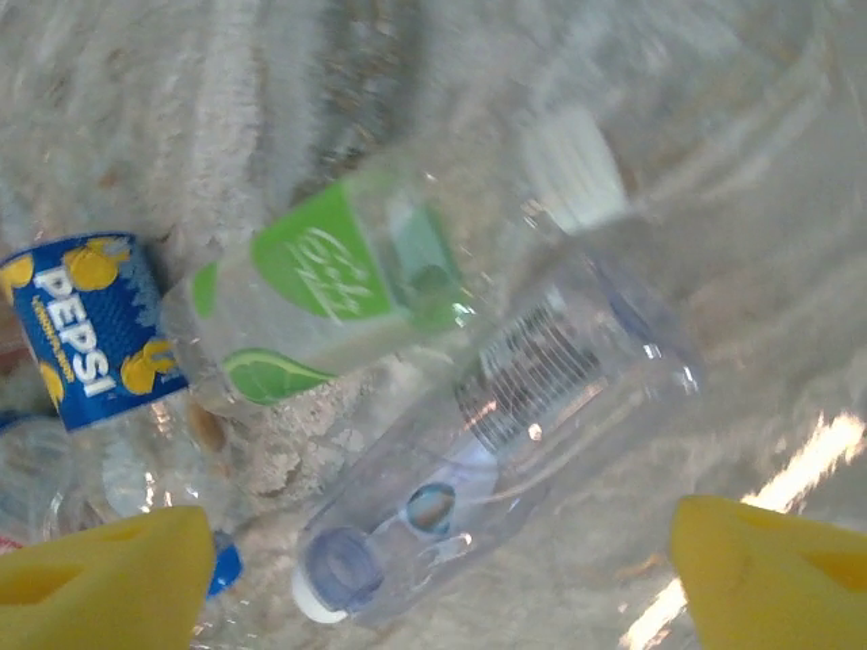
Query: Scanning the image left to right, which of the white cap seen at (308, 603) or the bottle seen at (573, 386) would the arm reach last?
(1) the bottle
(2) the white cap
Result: (1) the bottle
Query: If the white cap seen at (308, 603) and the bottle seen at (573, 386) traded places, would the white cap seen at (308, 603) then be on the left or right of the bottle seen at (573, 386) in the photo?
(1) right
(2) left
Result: (1) right
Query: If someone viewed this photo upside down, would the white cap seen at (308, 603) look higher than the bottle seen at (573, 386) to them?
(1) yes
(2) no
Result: (1) yes
